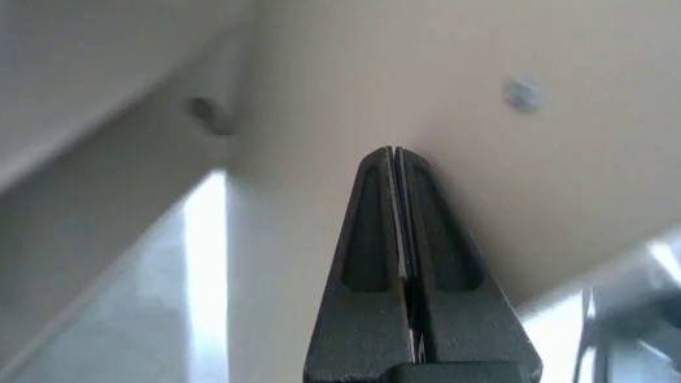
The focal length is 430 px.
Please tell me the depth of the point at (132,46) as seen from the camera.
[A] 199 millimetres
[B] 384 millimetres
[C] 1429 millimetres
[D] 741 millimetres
B
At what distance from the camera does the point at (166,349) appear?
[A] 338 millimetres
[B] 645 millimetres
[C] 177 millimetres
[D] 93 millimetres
B
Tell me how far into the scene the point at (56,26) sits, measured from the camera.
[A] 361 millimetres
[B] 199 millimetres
A
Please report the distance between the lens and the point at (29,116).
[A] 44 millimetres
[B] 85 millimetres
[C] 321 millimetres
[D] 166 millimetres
C
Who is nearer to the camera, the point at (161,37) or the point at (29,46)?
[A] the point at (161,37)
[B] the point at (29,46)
B
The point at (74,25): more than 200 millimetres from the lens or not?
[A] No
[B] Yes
B
